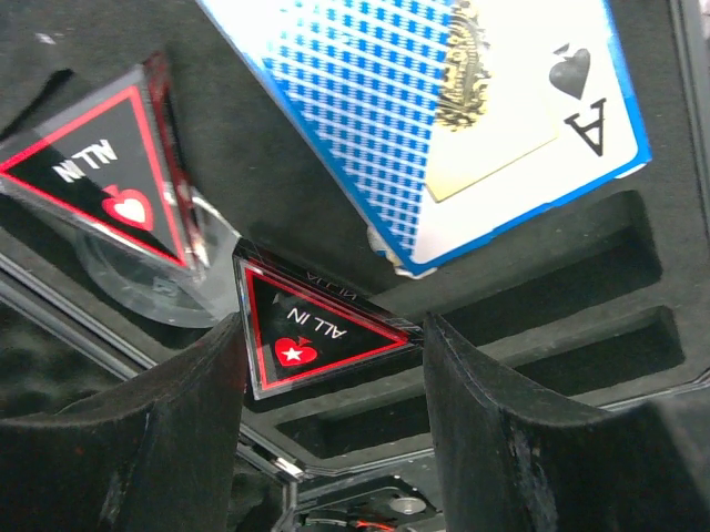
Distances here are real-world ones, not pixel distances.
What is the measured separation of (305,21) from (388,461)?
0.689 ft

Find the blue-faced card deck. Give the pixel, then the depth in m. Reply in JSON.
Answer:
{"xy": [444, 100], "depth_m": 0.093}

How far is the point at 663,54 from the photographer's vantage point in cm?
9.4

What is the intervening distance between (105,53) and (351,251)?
0.08 metres

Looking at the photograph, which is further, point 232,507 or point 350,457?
point 350,457

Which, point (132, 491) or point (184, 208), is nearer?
point (132, 491)

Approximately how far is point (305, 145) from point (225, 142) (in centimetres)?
2.1

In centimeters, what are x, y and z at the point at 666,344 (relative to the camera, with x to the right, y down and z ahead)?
(12.1, 2.9, 16.9)

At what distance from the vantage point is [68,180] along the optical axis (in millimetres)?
118

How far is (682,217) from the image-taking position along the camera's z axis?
121mm

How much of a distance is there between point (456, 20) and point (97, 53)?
82 millimetres

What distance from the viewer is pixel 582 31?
85 millimetres

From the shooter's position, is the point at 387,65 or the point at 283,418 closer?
the point at 387,65

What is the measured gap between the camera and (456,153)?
0.10 metres

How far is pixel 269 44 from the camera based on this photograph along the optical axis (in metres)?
0.09

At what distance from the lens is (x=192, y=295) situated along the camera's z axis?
156 mm

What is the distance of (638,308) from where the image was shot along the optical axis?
0.14 meters

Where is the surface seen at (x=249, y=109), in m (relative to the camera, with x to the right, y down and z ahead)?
(-0.027, -0.039, 0.107)
